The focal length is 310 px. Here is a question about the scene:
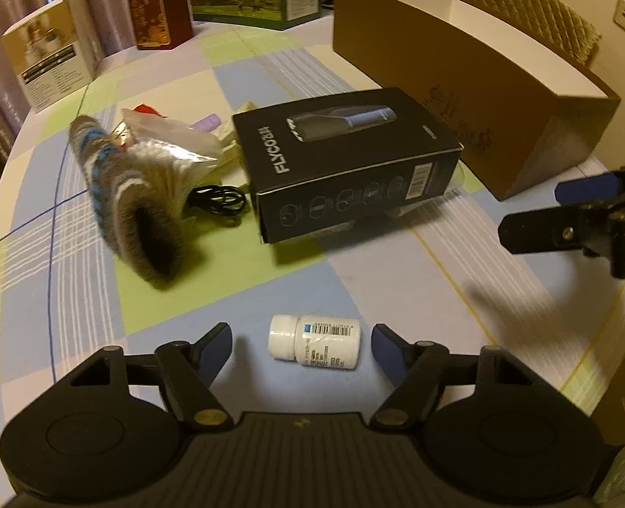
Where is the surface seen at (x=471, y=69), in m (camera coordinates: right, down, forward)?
(0.135, -0.154, 0.201)

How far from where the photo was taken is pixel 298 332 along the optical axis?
0.16 meters

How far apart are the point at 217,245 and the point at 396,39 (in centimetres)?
27.8

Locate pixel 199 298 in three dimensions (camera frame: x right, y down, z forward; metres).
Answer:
(-0.073, 0.029, 0.191)

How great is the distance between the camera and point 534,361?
0.547 feet

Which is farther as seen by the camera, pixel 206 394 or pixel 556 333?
pixel 556 333

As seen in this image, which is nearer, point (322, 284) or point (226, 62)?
point (322, 284)

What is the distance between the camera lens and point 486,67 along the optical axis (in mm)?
185

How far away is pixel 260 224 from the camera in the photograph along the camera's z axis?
0.17 metres

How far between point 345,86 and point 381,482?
378 mm

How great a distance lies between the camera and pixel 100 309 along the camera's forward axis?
0.596ft

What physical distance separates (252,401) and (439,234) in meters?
0.17

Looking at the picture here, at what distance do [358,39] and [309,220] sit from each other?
0.30 metres

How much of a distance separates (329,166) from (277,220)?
1.53 inches

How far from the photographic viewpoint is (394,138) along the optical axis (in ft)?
0.55

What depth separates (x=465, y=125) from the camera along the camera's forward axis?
24.1cm

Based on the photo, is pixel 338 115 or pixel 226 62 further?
pixel 226 62

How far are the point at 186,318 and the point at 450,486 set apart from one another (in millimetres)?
178

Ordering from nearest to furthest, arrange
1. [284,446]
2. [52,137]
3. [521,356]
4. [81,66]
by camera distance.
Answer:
1. [284,446]
2. [521,356]
3. [52,137]
4. [81,66]

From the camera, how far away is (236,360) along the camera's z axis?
0.17m

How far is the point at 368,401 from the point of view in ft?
0.52

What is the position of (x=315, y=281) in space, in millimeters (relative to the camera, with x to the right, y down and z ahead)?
(2, 18, 200)

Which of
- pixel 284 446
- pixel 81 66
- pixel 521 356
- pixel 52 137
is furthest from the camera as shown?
pixel 81 66
